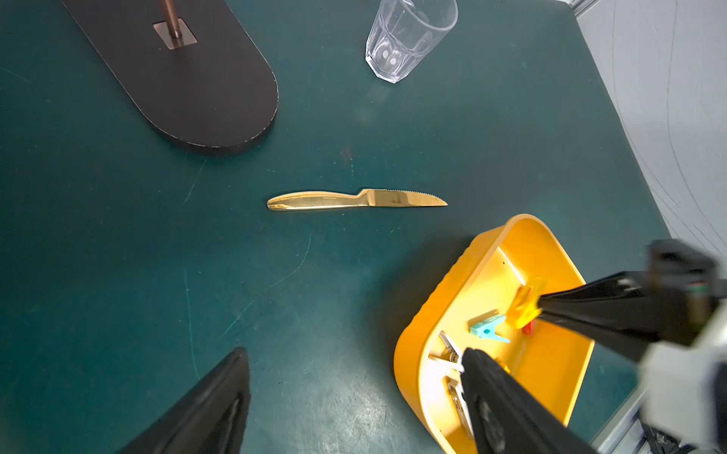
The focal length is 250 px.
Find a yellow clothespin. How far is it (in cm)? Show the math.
Position in the image: (523, 311)
Endpoints: (516, 328), (541, 276)
Apparent size = sqrt((541 - 516)^2 + (328 - 276)^2) = 58 px
Real size ≈ 6.9 cm
Depth = focal length * real size / apparent size = 250 * 6.9 / 58 = 29.7 cm
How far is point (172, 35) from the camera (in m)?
0.22
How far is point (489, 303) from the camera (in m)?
0.32
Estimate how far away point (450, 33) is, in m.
0.41
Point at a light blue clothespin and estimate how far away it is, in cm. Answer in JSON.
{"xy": [483, 330], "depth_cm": 29.3}
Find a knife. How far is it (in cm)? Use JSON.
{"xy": [372, 197], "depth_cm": 28.7}
